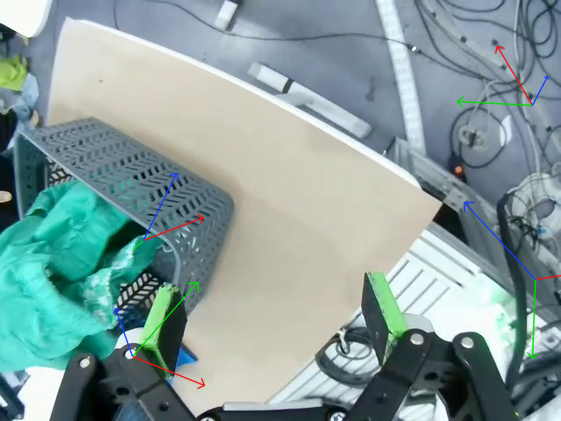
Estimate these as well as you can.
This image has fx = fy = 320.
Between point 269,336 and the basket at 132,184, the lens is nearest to the basket at 132,184.
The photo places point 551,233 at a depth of 0.95 meters.
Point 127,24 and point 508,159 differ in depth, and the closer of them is point 508,159.
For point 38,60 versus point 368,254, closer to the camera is point 368,254.
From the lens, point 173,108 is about 0.35 meters away.
